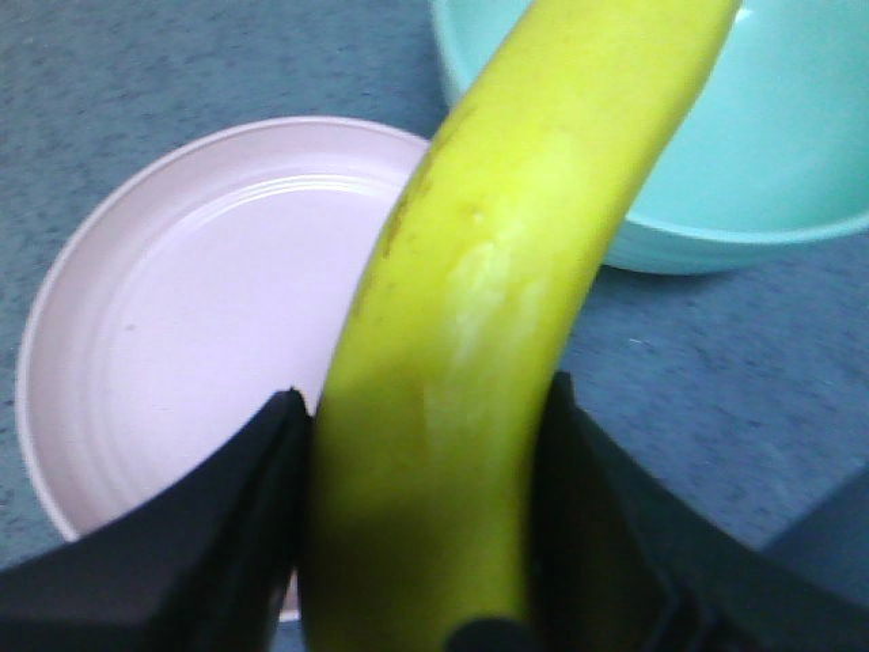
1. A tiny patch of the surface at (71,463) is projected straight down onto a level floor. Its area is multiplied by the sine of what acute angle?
40 deg.
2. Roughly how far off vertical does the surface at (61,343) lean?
40 deg.
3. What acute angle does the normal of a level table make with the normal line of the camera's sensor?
20 deg.
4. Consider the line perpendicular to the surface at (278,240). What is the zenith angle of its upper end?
5 deg.
